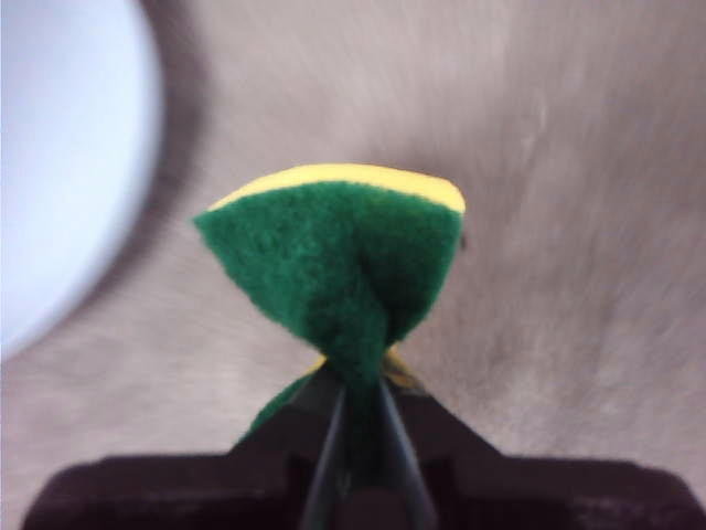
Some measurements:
When you look at this photo, can you tell me which of the two, the surface at <653, 243> or the surface at <421, 458>, is positioned farther away from the camera that took it?
the surface at <653, 243>
Can you tell how far the surface at <402, 56> is from the camera?
roughly 0.202 meters
Work out how far the surface at <39, 493> is from the camera's viewpoint.
roughly 0.199 meters
Let me know the depth of the surface at <548, 63>.
roughly 0.196 meters
